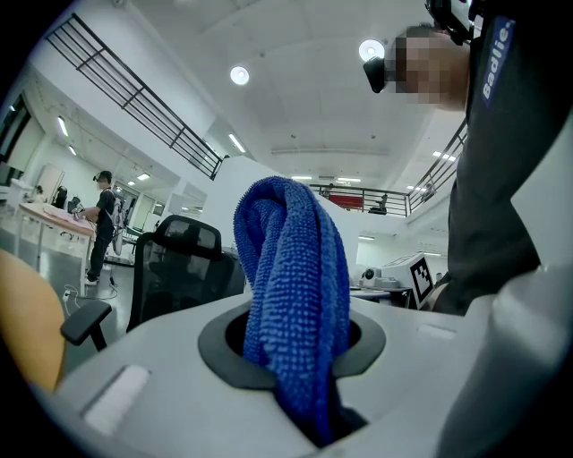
Input: Less than 3 metres from the camera: is that where the spot at (357, 234) is? (yes/no)
Output: Yes
Input: Find the distance between the chair at pixel (179, 269) and the camera. In m, please.
Output: 0.54
Input: What's the range from the camera to the spot at (303, 169) in m?
Output: 6.49
Input: Depth estimate for the spot at (247, 150), please. In m, please.
Output: 5.15
Input: Taking depth into account, what's the distance between the chair at pixel (179, 269) and the spot at (303, 169) in m?
Output: 6.79
Input: What depth would a depth sensor at the camera report for the spot at (407, 213) in m?
Output: 3.15
Input: Please determine whether the spot at (386, 147) is closer to the camera than the spot at (398, 233). (yes/no)
Output: No
